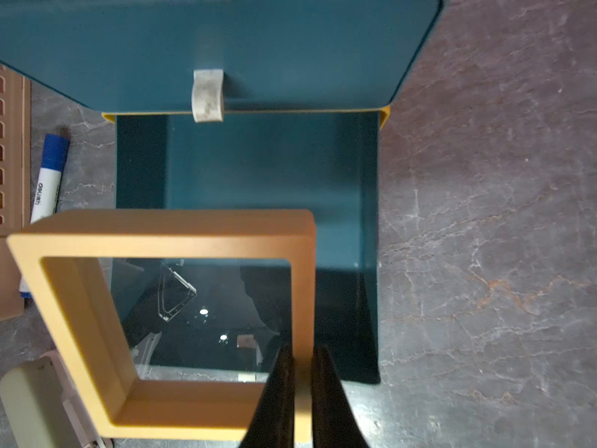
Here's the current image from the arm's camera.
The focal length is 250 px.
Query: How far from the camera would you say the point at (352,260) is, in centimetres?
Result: 21.7 cm
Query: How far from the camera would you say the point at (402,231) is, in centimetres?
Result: 21.6 cm
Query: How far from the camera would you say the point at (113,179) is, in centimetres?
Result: 24.6 cm
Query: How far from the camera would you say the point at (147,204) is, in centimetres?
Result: 20.9 cm
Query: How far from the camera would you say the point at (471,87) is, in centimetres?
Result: 21.6 cm
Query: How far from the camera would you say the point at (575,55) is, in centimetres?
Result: 20.9 cm
